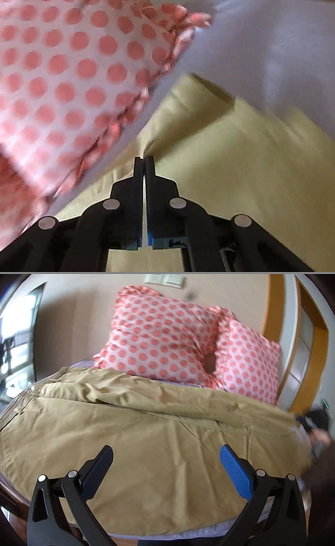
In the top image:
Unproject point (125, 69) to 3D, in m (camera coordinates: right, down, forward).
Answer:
(-0.058, -0.092, 0.272)

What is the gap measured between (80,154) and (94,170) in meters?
0.035

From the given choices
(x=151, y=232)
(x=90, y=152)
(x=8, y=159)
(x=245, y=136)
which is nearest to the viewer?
(x=151, y=232)

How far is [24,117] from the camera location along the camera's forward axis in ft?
0.809

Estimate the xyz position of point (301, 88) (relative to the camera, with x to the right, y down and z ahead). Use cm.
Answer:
(12.8, -4.0, 16.3)

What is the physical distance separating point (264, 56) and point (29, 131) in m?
0.332

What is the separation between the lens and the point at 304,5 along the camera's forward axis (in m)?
0.193

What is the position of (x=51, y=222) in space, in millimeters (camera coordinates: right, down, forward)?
(-41, 34, 63)

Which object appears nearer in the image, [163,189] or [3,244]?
[163,189]

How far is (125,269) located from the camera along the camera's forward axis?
0.175 metres

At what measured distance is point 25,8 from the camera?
8.48 inches

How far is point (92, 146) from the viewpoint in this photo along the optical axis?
0.313 meters

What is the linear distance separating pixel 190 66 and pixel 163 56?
49mm

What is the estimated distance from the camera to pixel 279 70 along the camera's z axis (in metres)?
0.186

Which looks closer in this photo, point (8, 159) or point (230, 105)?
point (230, 105)

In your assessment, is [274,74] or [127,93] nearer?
[274,74]

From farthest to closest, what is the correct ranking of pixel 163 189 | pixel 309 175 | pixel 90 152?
pixel 90 152 > pixel 309 175 > pixel 163 189

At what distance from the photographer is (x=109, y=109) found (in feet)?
0.938

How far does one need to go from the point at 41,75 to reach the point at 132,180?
0.766 ft

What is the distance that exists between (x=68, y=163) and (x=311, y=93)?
0.333 meters

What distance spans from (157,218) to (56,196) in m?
0.334

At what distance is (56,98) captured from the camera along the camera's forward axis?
25.0 cm

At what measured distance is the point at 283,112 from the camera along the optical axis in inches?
5.83
